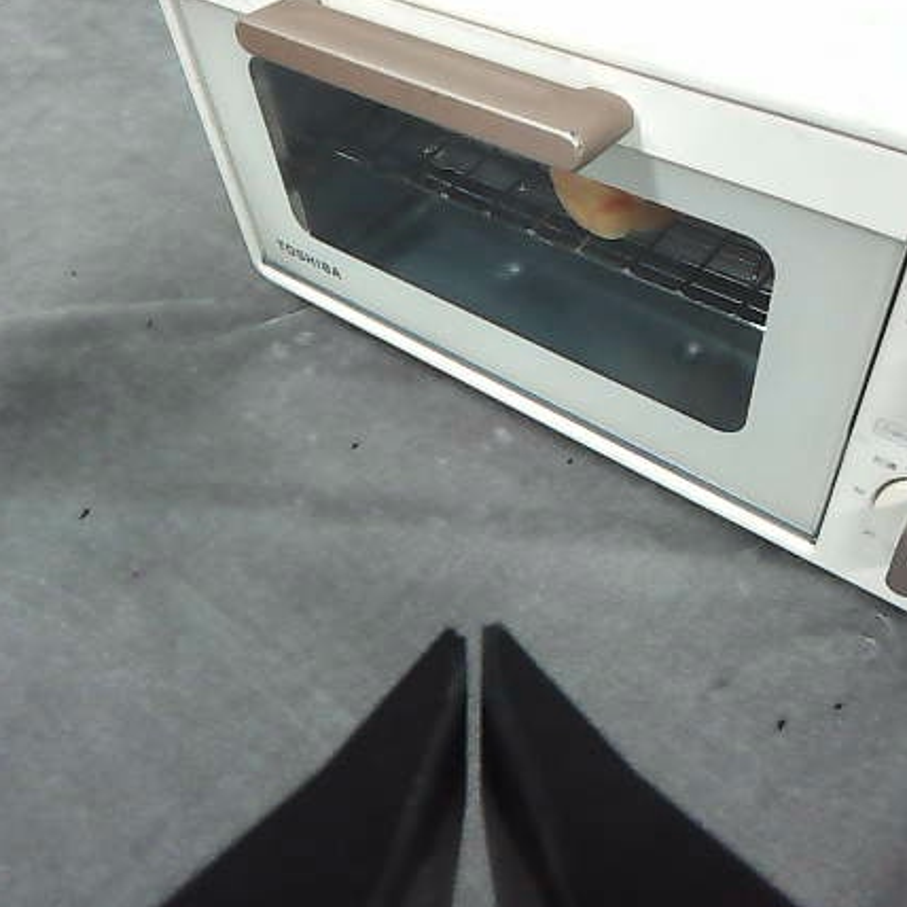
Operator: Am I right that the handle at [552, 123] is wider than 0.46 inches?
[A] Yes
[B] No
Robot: A
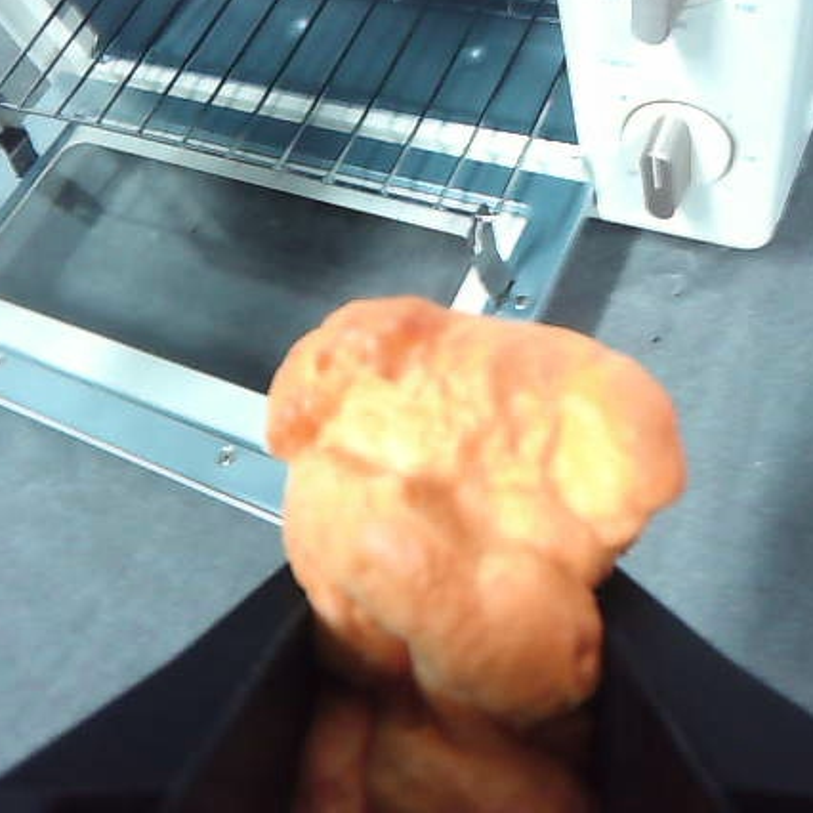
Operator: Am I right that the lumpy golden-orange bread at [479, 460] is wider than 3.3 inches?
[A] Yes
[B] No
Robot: B
